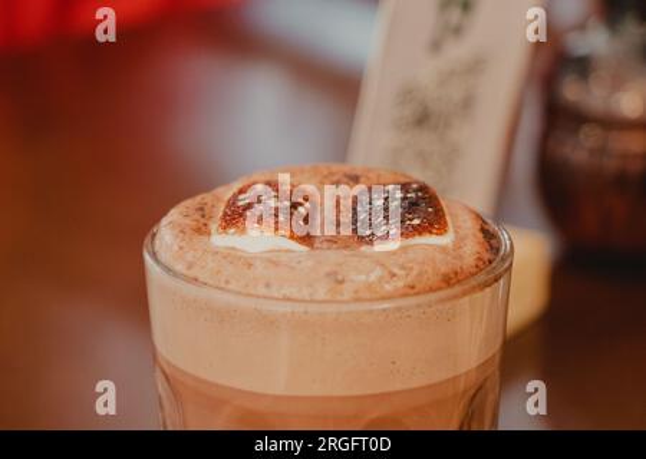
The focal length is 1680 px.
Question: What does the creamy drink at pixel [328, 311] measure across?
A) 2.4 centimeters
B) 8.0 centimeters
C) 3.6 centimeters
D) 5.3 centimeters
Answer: B

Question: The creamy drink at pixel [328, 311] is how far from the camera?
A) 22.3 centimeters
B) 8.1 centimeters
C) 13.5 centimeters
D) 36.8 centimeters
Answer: D

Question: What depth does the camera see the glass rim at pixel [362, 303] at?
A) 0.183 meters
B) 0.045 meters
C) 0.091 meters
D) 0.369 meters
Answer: D

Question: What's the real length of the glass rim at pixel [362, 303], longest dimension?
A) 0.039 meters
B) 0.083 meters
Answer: B

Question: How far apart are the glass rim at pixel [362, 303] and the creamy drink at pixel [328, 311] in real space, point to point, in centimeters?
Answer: 0.8 centimeters

